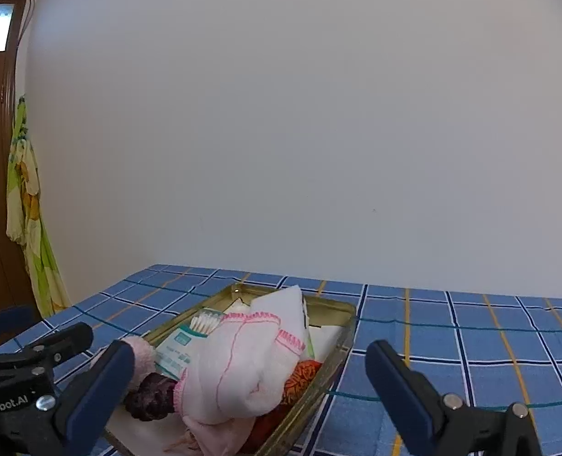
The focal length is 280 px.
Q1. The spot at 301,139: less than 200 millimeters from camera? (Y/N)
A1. N.

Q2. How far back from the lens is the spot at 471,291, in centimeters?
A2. 45.4 centimeters.

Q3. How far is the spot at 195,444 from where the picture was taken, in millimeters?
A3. 172 millimeters.

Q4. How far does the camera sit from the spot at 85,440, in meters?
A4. 0.048 meters.

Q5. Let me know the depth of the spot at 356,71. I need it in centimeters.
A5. 44.2 centimeters.

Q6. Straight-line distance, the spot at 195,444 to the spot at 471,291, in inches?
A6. 21.1 inches.

